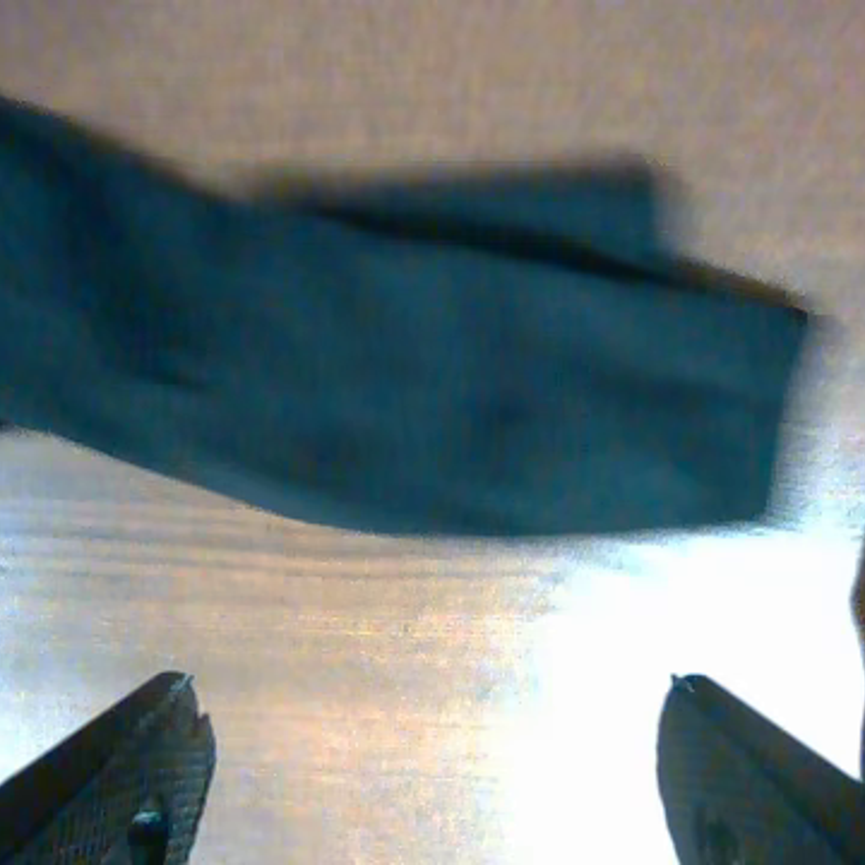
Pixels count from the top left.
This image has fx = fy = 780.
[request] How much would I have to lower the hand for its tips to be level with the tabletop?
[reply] 0.232 metres
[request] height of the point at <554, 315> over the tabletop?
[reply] 0.000 metres
